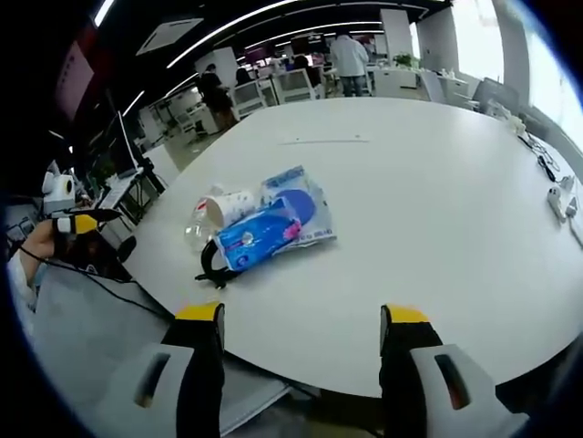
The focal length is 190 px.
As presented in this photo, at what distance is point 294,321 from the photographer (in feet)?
0.77

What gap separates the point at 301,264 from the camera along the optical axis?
0.29 m

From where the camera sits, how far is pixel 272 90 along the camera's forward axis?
10.081ft

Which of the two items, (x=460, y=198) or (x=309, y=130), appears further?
(x=309, y=130)

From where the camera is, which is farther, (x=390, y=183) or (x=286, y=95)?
(x=286, y=95)

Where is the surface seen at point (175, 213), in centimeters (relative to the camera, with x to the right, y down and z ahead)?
(-37.2, -3.0, 49.6)

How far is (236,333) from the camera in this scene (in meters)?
0.24

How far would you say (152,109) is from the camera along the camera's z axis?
3.55 metres

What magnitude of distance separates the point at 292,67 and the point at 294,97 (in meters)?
0.56

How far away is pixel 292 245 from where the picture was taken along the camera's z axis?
0.29 meters

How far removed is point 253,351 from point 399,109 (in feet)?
3.09

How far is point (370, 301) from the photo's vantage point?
22.6cm

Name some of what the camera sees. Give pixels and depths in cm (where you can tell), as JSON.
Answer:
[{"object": "black strap ring", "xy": [212, 263]}, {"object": "big white table", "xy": [437, 228], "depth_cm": 26.5}, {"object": "blue packet", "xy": [272, 224], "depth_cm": 31.3}, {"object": "paper cup", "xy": [227, 206], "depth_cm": 32.4}, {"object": "thin white strip", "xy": [324, 140], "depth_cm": 55.1}, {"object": "clear plastic bottle", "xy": [199, 222]}]

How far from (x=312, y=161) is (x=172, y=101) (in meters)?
5.76

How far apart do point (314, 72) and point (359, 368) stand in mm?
3034

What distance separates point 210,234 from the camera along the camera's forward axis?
1.220 ft

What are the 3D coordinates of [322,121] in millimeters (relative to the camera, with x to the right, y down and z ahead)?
(89, -395, 670)

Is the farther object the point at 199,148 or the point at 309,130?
the point at 199,148
